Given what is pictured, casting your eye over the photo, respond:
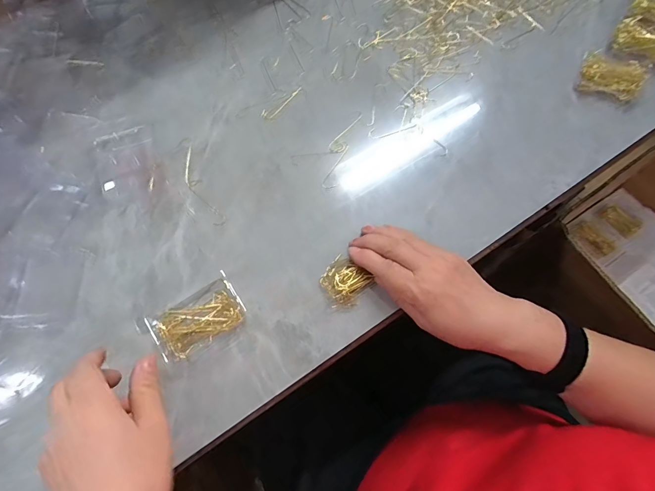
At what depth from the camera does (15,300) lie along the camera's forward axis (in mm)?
364

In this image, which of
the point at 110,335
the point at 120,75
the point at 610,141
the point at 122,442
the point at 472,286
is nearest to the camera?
the point at 122,442

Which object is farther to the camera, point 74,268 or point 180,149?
point 180,149

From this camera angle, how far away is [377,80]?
17.63 inches

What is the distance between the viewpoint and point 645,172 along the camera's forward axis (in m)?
0.63

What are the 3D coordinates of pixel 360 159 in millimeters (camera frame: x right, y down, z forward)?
(37, -95, 406)

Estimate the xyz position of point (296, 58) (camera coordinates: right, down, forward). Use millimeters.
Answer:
(-38, -235, 466)

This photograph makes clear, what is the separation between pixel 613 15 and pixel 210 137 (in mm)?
546

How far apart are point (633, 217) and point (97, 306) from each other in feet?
2.87

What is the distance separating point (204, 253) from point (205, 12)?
0.35 m

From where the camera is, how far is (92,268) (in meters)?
0.38

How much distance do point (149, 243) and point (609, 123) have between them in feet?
1.74

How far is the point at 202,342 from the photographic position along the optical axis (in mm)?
340

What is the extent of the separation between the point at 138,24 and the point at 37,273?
13.22 inches

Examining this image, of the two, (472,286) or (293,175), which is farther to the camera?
(293,175)

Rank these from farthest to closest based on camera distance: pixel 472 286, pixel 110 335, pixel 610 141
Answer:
pixel 610 141, pixel 110 335, pixel 472 286

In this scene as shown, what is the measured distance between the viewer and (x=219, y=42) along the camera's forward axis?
48.3 centimetres

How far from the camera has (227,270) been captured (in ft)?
1.20

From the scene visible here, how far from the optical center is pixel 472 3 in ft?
1.62

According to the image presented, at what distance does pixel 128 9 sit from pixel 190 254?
0.37 meters

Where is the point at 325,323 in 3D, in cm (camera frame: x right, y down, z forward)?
(-0.2, 7.3, 34.3)

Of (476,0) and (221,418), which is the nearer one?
(221,418)

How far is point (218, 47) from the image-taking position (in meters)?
0.48
